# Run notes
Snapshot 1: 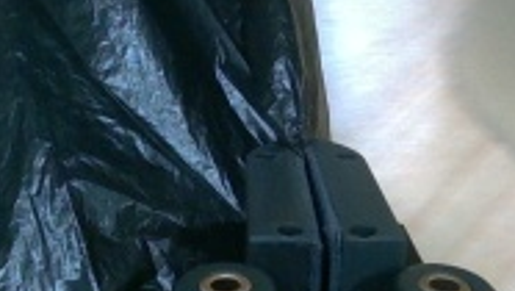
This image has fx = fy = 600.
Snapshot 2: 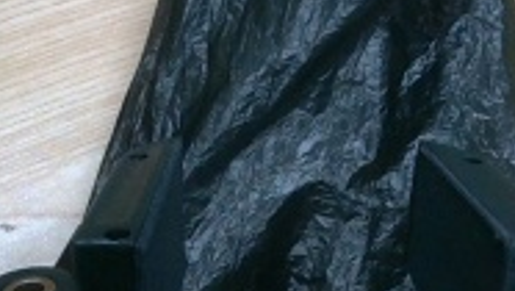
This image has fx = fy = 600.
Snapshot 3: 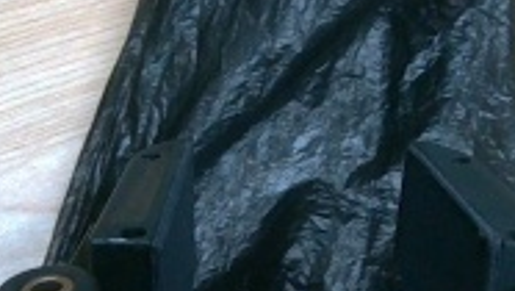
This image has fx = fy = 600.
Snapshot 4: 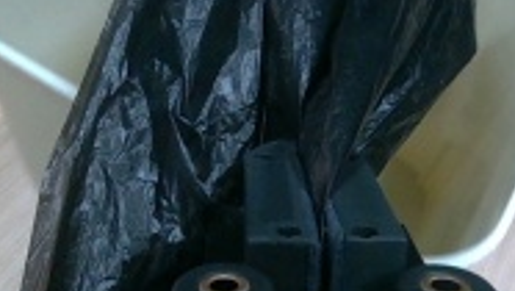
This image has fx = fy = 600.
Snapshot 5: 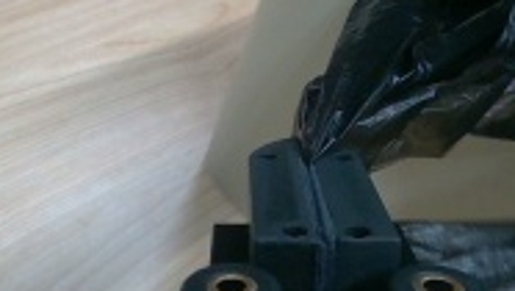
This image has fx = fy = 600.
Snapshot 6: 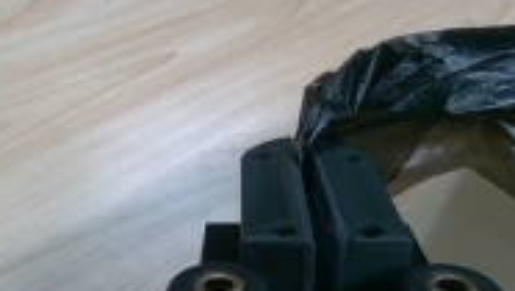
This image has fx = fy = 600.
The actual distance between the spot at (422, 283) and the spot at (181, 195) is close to 8 in.
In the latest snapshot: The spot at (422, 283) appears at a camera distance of 3 in.
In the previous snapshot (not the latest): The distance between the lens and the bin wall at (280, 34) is 9 in.
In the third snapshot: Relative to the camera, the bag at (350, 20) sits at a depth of 6 in.
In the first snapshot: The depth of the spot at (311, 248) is 3 in.
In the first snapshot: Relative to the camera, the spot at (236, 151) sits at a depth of 4 in.
